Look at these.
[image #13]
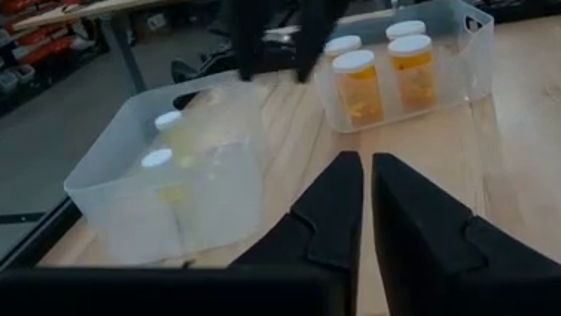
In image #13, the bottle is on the right.
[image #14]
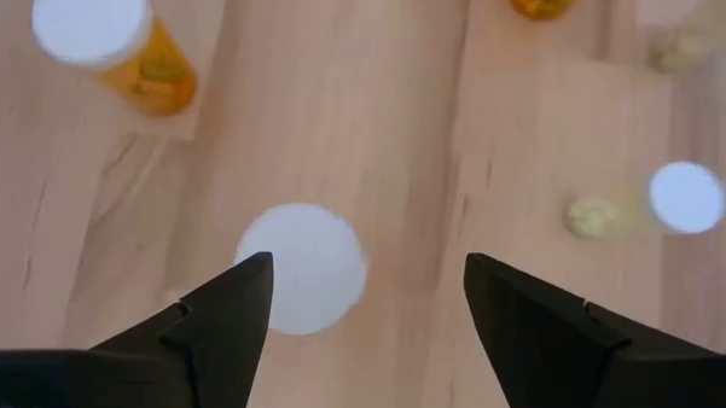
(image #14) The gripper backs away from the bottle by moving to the right.
